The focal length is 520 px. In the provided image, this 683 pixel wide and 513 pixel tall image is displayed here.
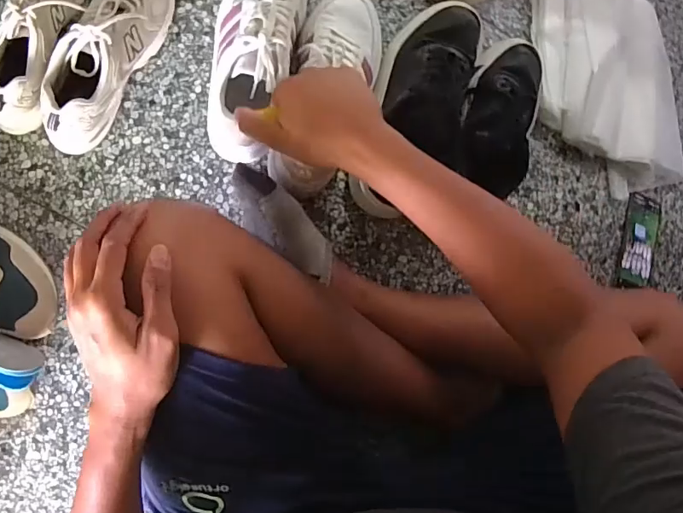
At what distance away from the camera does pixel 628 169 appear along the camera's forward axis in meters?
0.75

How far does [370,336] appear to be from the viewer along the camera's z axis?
21.41 inches

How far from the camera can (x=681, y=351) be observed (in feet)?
1.60

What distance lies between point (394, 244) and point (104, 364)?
0.40 m

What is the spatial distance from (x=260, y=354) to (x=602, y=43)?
66.7 centimetres

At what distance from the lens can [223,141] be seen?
1.915 ft

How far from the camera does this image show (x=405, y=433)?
0.55 meters

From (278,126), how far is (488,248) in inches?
8.48

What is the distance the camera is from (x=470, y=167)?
0.56 meters

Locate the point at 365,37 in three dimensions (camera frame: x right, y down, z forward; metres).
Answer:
(0.031, -0.262, 0.592)

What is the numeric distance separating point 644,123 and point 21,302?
2.910 feet

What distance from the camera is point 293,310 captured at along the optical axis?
17.93 inches

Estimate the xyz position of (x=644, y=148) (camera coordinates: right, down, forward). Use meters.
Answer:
(0.473, -0.161, 0.701)

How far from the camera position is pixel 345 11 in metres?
0.58

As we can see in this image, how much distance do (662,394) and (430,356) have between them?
27.7 centimetres

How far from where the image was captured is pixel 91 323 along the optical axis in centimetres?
33.6

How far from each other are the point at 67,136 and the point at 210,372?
1.008 feet

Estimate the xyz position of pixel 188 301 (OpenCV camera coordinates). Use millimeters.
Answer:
(-112, 33, 371)
